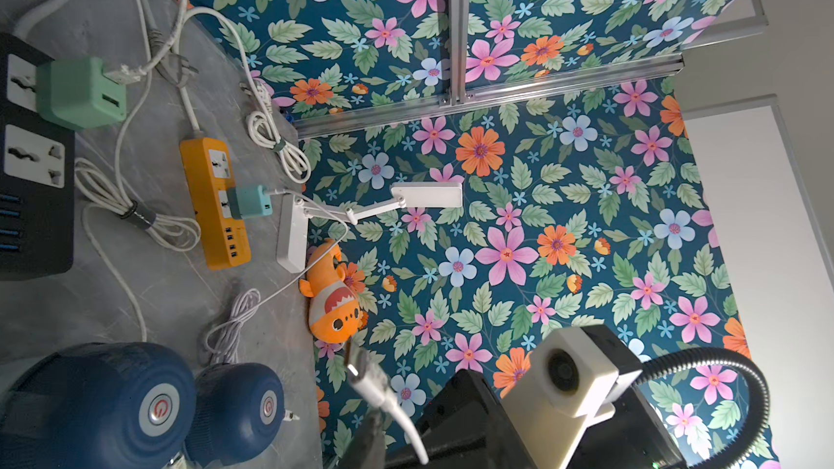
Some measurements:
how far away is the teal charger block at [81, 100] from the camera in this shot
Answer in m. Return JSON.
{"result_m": 0.236}
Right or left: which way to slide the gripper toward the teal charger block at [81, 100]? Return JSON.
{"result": "left"}
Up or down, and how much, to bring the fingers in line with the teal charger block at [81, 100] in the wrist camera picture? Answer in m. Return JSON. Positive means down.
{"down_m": -0.066}
